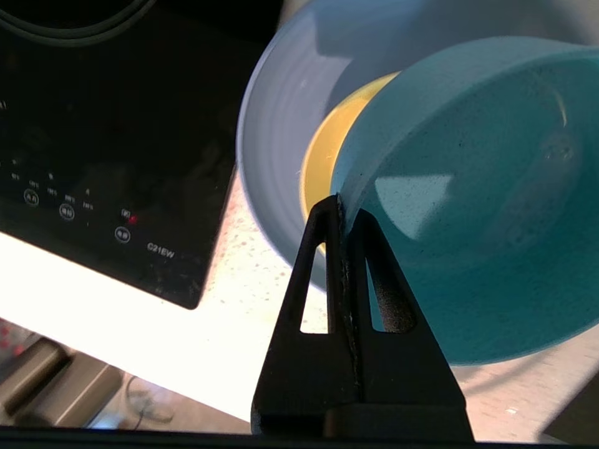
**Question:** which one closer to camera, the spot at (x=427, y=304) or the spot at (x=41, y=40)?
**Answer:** the spot at (x=427, y=304)

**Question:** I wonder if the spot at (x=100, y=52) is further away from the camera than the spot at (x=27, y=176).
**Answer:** no

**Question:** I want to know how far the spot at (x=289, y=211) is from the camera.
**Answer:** 24.7 centimeters

